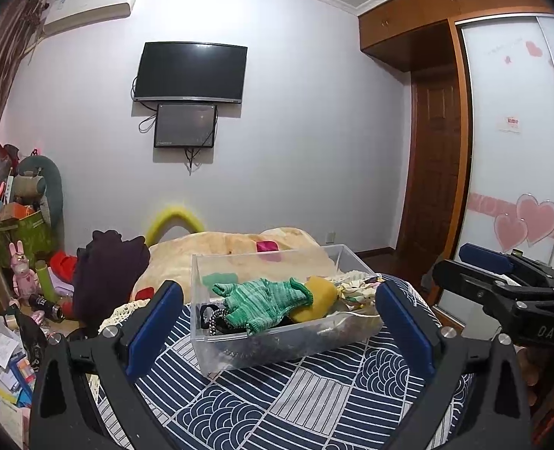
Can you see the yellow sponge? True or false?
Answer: true
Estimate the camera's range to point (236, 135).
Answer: 1.48 metres
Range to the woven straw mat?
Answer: No woven straw mat in view, so I can't say.
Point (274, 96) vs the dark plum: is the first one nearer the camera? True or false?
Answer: This photo doesn't show any dark plum.
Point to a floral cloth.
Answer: (355, 288)
